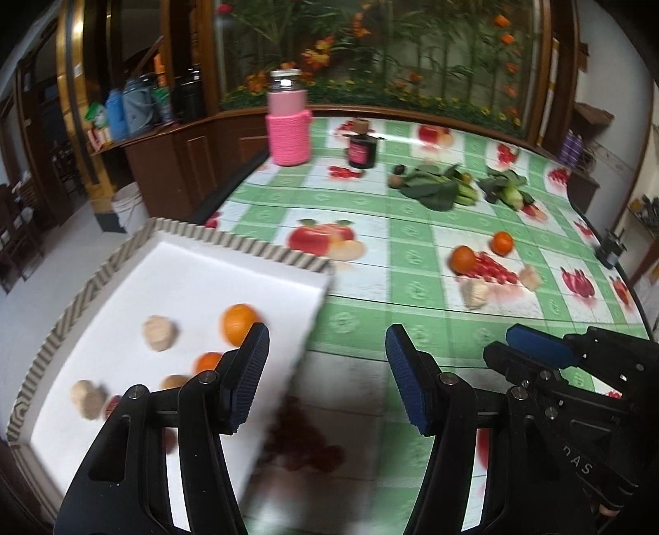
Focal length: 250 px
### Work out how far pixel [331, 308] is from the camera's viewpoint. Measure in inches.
Roughly 8.9 in.

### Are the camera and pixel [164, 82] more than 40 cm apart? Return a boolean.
True

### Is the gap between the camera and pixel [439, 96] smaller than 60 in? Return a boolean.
True

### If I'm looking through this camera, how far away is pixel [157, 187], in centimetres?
That's 123.8 cm.

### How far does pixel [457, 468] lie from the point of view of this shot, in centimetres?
4.0 cm.

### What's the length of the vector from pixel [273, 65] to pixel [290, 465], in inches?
Somewhere around 56.5 in.

